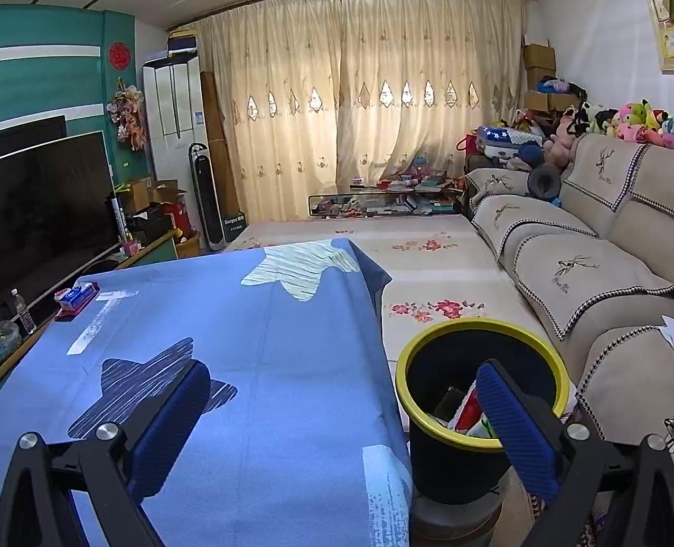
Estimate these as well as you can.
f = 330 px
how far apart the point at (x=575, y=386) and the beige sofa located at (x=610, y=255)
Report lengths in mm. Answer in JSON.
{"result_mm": 583}
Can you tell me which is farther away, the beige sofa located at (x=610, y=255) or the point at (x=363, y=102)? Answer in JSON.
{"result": "point at (x=363, y=102)"}
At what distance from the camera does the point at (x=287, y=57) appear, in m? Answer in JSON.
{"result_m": 2.459}
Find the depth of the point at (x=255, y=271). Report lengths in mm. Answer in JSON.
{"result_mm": 575}
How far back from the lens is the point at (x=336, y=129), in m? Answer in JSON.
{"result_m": 2.771}
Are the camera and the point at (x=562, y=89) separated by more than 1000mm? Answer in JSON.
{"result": true}
